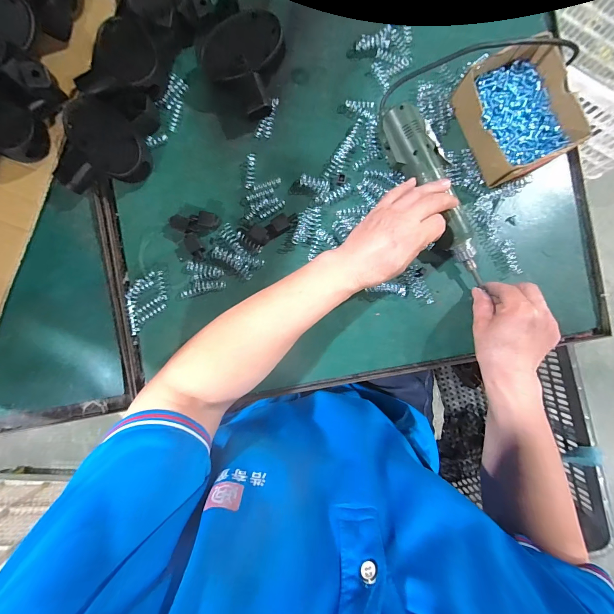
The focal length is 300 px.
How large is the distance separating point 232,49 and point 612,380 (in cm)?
171.2

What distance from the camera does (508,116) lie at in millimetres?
382

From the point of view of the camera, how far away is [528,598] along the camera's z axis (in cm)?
20.2

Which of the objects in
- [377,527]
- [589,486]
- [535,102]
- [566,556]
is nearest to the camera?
[377,527]

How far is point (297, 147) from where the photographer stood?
1.310 feet

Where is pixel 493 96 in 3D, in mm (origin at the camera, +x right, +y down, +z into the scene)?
(239, -269, 379)

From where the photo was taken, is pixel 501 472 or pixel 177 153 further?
pixel 177 153

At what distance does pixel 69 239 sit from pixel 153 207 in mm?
115

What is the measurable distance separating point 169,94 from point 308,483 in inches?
19.11

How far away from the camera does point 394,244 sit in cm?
31.0

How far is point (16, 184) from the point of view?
1.226ft

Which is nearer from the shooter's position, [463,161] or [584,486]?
[463,161]

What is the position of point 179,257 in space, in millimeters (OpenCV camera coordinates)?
(-171, -66, 395)

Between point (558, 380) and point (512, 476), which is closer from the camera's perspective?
point (512, 476)

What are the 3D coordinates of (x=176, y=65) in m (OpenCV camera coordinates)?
(-0.176, -0.326, 0.400)

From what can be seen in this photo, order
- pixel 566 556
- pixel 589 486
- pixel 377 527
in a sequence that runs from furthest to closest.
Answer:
pixel 589 486 → pixel 566 556 → pixel 377 527

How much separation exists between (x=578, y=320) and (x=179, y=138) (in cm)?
58.7

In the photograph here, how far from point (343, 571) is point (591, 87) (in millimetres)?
1047

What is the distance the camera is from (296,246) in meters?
0.393

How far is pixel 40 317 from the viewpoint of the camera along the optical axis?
1.271 feet

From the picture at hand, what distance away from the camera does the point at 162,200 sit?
39.4cm

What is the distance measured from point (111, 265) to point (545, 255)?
1.909 ft

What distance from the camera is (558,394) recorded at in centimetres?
82.5
